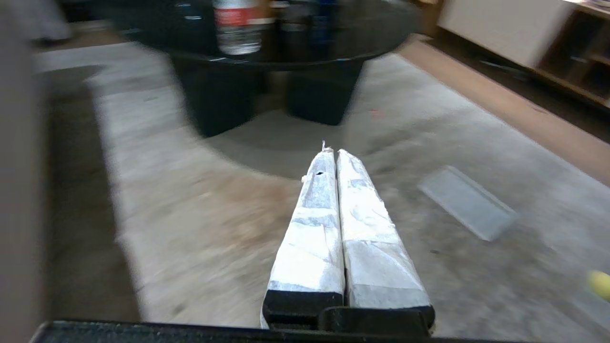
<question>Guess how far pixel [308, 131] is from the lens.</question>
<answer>About 117.4cm</answer>
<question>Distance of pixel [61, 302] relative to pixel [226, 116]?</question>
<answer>About 69.2cm</answer>
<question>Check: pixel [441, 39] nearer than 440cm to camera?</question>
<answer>Yes</answer>
